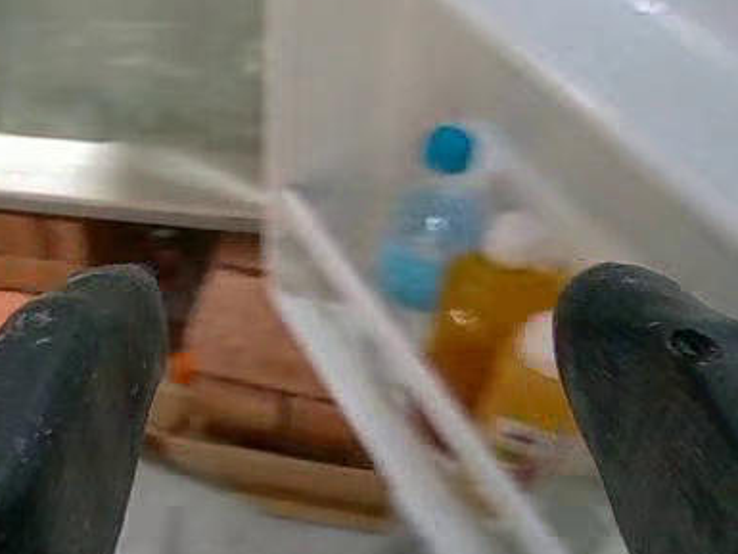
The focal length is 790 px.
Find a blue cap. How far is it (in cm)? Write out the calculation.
Position in the image: (451, 146)
Edges: (424, 149), (472, 149)
Size in the image = 472 − 424 = 48 px
True size ≈ 2.6 cm
Depth = focal length × true size ÷ size in the image = 790 × 2.6 ÷ 48 = 42.8 cm
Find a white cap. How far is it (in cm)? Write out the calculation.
Position in the image: (518, 240)
Edges: (484, 238), (551, 238)
Size in the image = 551 − 484 = 67 px
True size ≈ 3.6 cm
Depth = focal length × true size ÷ size in the image = 790 × 3.6 ÷ 67 = 42.4 cm
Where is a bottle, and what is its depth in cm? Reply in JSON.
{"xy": [507, 280], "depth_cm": 40.3}
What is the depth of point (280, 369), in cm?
74.6
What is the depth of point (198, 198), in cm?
77.3
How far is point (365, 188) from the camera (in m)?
0.515
